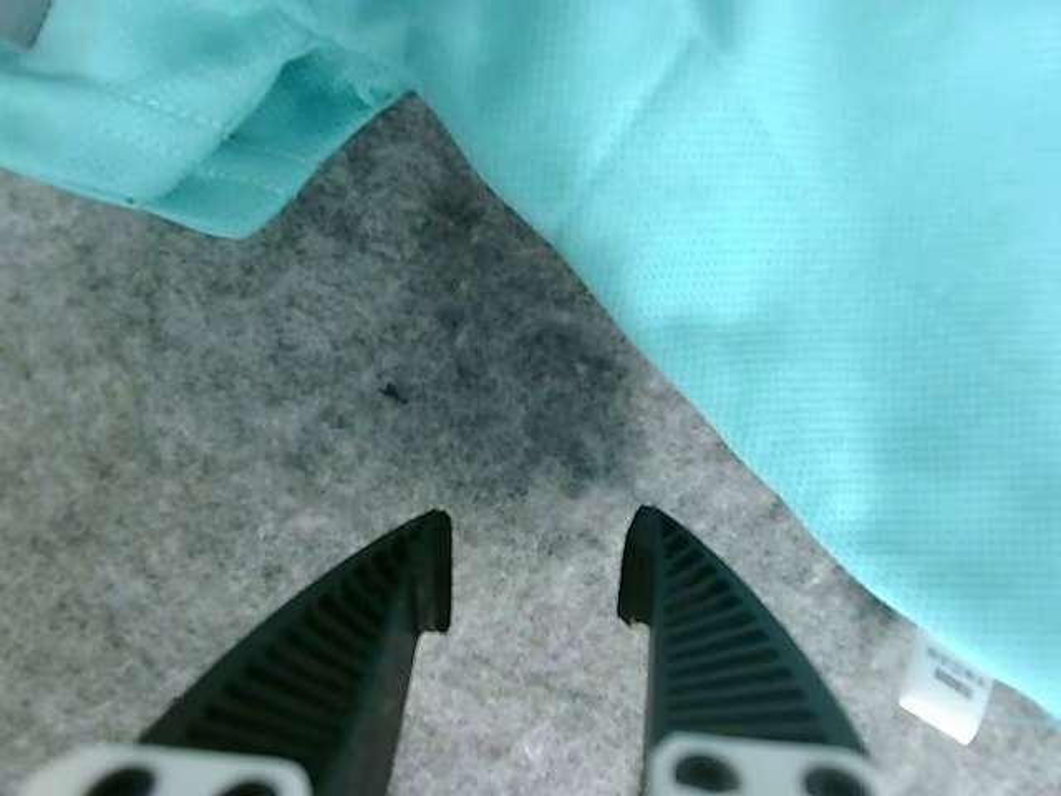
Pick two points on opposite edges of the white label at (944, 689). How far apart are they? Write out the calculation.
Actual size ≈ 1.6 cm
Edges: (907, 667), (983, 713)
Size in pixels = √((983 - 907)² + (713 - 667)²) = 89 px
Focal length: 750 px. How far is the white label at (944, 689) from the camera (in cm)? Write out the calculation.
Distance from the camera = focal length × actual size / size in pixels = 750 × 1.6 / 89 = 13.5 cm
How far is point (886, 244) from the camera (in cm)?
13.6
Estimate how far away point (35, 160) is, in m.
0.126
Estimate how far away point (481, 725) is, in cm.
14.1
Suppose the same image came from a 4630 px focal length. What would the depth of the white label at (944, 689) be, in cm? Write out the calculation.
Distance from the camera = focal length × actual size / size in pixels = 4630 × 1.6 / 89 = 83.2 cm
